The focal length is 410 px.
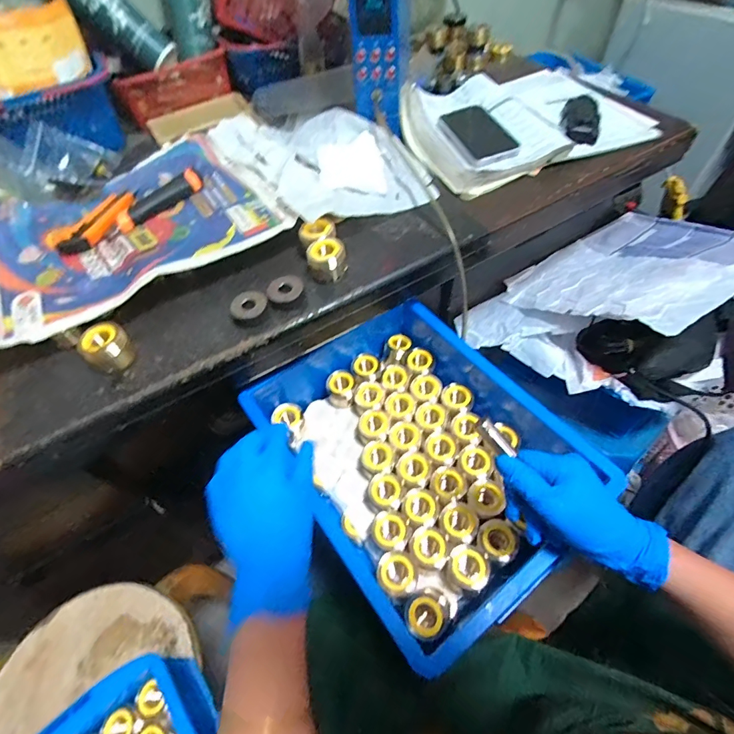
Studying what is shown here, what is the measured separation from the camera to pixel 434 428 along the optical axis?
0.51 meters

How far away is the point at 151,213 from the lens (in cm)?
52.2

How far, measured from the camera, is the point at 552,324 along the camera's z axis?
24.70 inches

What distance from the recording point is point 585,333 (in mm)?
607

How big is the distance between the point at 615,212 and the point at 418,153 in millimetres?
610

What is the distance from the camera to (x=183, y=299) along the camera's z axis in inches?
18.73

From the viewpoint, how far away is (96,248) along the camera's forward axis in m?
0.50

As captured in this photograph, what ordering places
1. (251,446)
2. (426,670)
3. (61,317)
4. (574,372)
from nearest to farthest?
(426,670), (251,446), (61,317), (574,372)

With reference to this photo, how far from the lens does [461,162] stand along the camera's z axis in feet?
1.89

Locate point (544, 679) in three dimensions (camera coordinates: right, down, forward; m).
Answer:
(0.185, 0.326, 0.423)

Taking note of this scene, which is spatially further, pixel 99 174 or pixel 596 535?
pixel 99 174

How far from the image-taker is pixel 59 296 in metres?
0.45

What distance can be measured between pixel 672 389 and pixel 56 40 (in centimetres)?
103.1

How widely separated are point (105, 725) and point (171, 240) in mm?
553

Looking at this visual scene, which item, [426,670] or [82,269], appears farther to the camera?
[82,269]

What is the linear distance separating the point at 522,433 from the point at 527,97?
21.01 inches

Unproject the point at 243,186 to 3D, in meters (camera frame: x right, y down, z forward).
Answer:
(-0.166, -0.243, 0.547)

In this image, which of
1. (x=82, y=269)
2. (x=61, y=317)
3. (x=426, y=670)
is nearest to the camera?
(x=426, y=670)

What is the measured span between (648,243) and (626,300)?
0.24 m

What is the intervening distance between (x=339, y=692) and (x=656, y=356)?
59.7 cm

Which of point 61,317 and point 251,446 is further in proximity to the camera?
point 61,317

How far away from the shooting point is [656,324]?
0.49 m

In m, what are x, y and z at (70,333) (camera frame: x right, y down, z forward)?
(-0.320, -0.036, 0.438)
